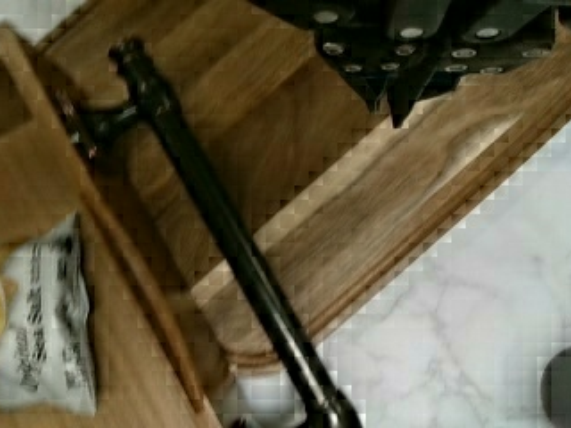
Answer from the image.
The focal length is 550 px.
If I'm looking through this camera, how far away is the surface at column 514, row 79? Roughly is fine. Write numbers in words. Answer: Sixteen inches.
Is the dark tray located at column 393, row 195 located more distant from the camera compared to the black bar handle located at column 225, row 232? Write 1 for yes and 0 for no. Answer: 1
Which object, the surface at column 136, row 266 or the surface at column 222, row 79, has more distance to the camera? Answer: The surface at column 222, row 79.
